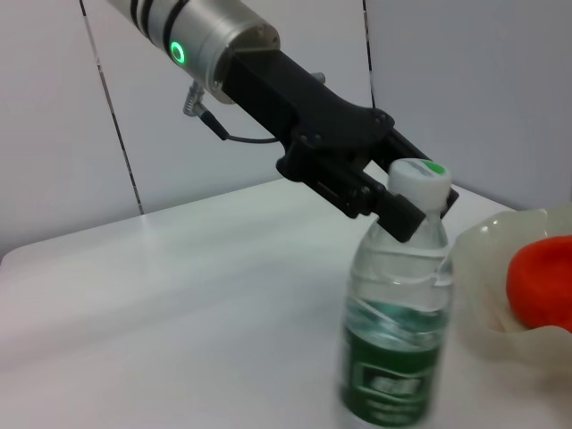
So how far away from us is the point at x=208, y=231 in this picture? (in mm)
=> Looks like 723 millimetres.
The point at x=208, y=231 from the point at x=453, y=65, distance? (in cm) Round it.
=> About 38 centimetres, straight-line.
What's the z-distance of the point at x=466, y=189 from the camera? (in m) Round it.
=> Approximately 0.72 metres.
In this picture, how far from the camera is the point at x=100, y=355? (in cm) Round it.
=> The depth is 49 centimetres.
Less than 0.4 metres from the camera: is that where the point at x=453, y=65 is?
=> No
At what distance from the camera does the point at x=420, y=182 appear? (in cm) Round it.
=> Its depth is about 29 centimetres.
